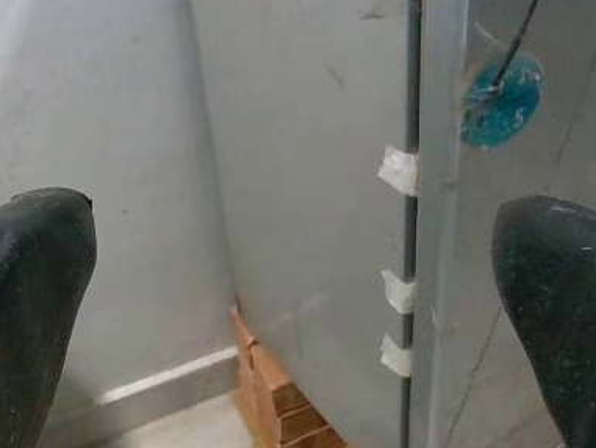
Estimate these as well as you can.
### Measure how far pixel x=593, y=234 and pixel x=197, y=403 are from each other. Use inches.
43.0 in

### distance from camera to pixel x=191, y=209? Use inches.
37.2 in

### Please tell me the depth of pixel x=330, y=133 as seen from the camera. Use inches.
22.5 in

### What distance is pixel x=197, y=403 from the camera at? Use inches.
43.8 in

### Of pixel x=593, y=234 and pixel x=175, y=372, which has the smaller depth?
pixel x=593, y=234

